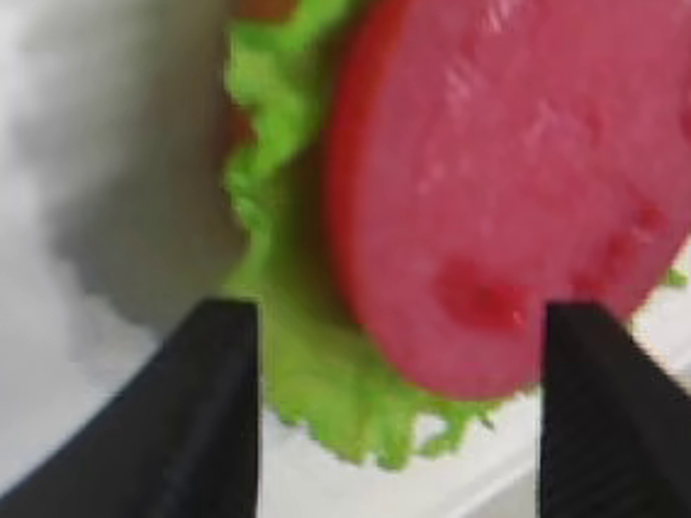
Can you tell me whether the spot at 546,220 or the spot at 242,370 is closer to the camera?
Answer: The spot at 242,370
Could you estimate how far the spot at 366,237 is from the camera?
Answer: 5.9 in
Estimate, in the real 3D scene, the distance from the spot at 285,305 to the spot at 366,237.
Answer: 0.7 in
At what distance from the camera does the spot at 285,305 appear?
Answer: 6.3 in
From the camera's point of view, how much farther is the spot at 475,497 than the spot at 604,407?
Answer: 5.9 in
